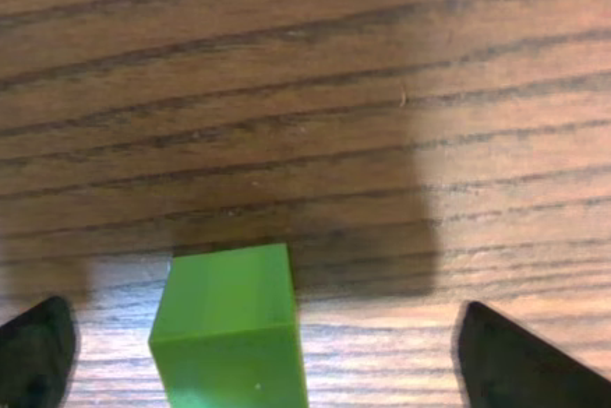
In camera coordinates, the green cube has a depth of 82 mm.
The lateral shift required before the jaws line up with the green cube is 7 mm left.
